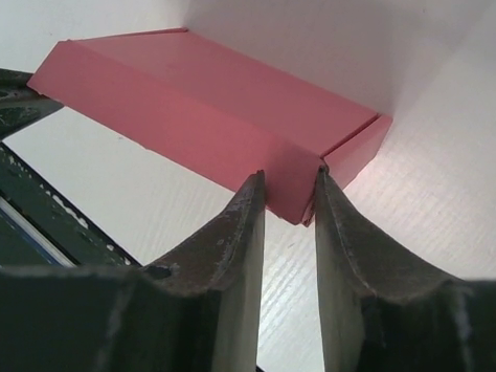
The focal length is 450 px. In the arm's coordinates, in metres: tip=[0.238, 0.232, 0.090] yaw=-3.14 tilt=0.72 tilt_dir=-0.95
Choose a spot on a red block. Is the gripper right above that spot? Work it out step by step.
Red block: pixel (204, 104)
Going straight down, the gripper lands at: (291, 181)
Offset right in the image ≈ -0.037 m
Offset up in the image ≈ 0.020 m
Image right, in the arm's axes = (cos(yaw), sin(yaw)) = (cos(-3.14), sin(-3.14)) = (-1.000, -0.002)
Image up, in the arm's axes = (-sin(yaw), cos(yaw)) = (0.002, -1.000)
Move = offset right * image right + offset up * image up = -0.037 * (-1.000, -0.002) + 0.020 * (0.002, -1.000) = (0.037, -0.020) m
New position = tip + move = (0.238, 0.232) + (0.037, -0.020) = (0.275, 0.212) m
Distance to move = sqrt(0.037^2 + (-0.020)^2) = 0.042 m
Lined up (within 0.02 m)? 0.042 >= 0.02, so no
